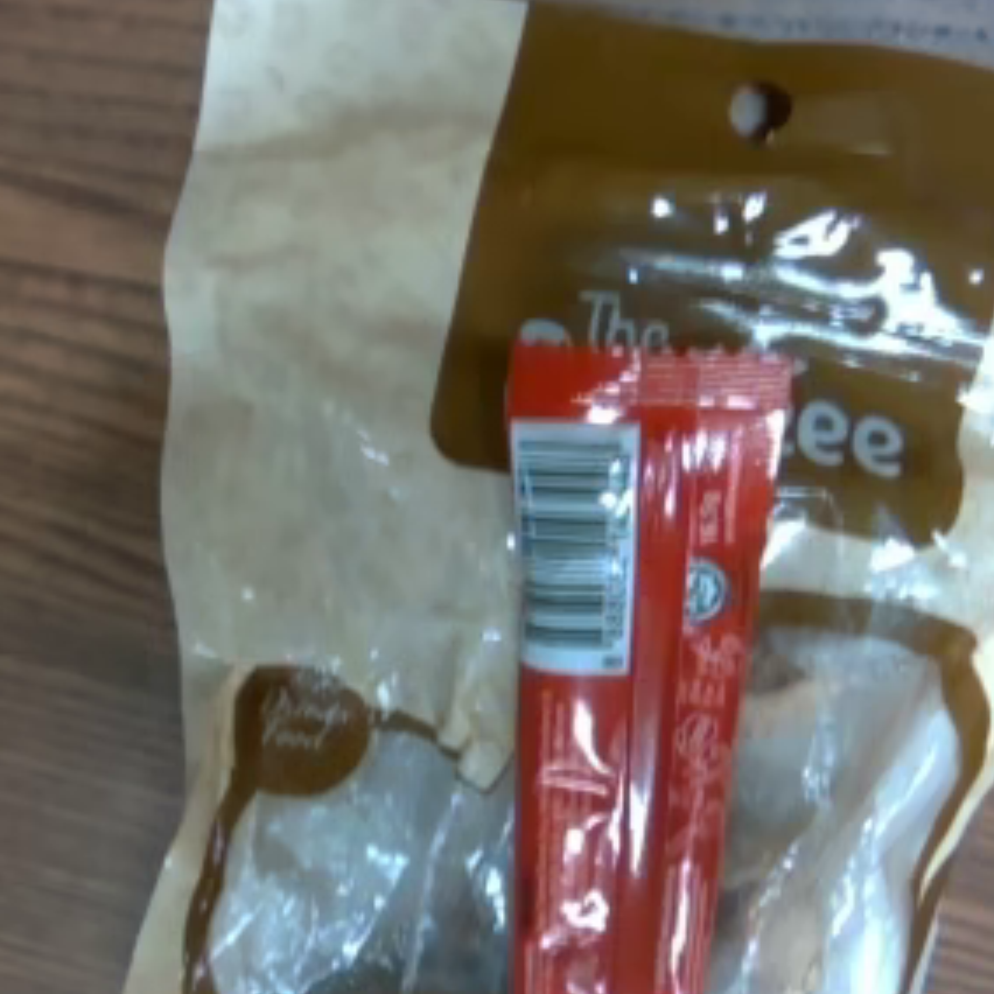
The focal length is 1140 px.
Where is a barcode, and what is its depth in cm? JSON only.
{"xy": [575, 460], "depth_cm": 14.0}
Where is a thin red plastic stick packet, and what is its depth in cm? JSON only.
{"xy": [645, 432], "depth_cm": 13.8}
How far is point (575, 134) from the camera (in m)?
0.15
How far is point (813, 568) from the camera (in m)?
0.15
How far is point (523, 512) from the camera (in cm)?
14.3
